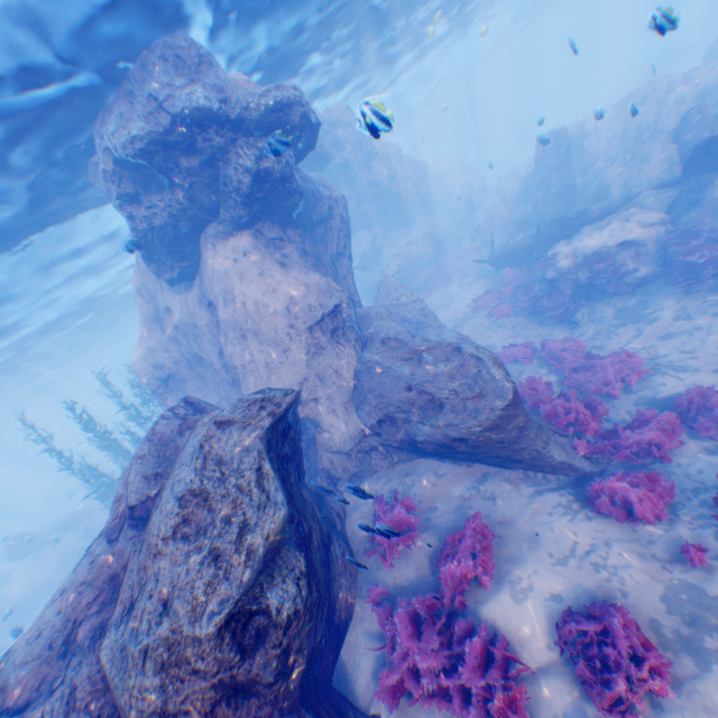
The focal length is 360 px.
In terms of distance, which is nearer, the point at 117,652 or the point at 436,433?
the point at 117,652

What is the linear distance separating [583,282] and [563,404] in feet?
25.5

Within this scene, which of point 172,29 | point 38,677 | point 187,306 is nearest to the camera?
point 38,677

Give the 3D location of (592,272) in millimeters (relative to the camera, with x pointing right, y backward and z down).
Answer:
(8883, -13633, -3302)

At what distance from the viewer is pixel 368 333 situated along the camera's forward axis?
11.0 metres

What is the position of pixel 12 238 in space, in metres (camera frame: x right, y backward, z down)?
(-11.91, -12.35, -4.15)

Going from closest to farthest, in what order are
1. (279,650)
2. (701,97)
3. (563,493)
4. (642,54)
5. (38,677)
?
(279,650) < (38,677) < (563,493) < (701,97) < (642,54)

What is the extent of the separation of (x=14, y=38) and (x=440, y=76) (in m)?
41.9

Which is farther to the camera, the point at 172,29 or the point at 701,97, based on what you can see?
the point at 701,97

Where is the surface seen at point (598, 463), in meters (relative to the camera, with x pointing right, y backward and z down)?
(4.93, -7.39, 2.16)

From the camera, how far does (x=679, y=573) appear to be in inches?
193

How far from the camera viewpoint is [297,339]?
32.2ft

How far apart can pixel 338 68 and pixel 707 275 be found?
722 inches

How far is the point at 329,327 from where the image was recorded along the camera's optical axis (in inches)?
398

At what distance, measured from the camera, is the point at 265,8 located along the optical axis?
10680 mm

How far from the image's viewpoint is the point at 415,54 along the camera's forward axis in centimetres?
2491

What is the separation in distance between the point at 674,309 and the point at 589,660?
37.4 ft

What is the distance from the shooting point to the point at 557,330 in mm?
14359

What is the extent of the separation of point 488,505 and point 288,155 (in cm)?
1021

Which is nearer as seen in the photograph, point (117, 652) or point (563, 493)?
point (117, 652)

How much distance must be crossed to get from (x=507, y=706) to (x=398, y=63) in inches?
1228

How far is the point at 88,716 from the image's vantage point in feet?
15.0

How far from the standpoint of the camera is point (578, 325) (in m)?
13.6
